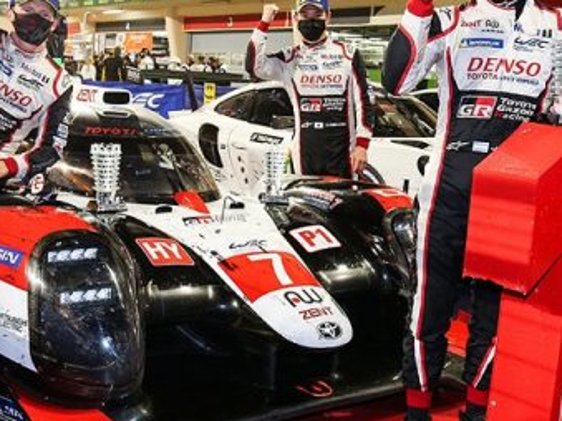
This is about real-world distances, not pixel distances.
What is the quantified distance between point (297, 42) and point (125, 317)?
3078 millimetres

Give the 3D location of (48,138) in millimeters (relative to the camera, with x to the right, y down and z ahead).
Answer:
(-960, -299, 3393)

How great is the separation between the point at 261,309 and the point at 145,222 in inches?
26.0

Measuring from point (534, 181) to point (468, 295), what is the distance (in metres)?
1.07

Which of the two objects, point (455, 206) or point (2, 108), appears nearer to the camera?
point (455, 206)

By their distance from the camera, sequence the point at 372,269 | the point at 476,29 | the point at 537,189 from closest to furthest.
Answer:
the point at 537,189 → the point at 476,29 → the point at 372,269

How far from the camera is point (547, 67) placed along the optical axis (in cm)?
261

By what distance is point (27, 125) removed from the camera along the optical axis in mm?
3442

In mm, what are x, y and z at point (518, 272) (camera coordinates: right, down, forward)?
(610, 160, 2091)

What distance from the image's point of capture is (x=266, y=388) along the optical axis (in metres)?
2.61

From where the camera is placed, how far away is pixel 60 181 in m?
3.50

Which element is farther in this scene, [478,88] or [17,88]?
[17,88]

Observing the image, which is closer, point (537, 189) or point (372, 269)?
point (537, 189)

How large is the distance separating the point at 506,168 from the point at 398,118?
4739mm

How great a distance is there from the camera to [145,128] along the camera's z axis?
12.1 ft

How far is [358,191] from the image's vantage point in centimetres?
360

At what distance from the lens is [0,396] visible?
7.79 ft

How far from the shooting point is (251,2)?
73.7 ft

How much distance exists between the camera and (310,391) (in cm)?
260

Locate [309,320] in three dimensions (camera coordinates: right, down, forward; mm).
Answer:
(93, 361, 2674)

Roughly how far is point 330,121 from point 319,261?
2.10 meters

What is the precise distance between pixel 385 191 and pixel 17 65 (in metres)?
1.64

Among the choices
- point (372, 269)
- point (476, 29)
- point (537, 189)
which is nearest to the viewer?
point (537, 189)
